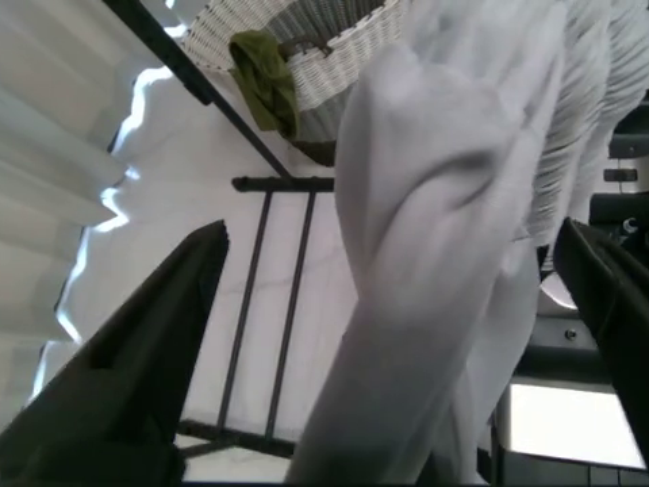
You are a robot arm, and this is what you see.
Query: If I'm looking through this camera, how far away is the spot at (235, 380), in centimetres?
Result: ~123.0 centimetres
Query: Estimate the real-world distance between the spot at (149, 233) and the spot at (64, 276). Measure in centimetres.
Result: ~32.1 centimetres
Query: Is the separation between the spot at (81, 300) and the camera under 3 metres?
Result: yes
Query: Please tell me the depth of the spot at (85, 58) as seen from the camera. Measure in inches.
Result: ~59.4 inches
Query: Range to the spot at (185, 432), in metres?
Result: ~1.197 metres
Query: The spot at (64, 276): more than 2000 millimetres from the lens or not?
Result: no
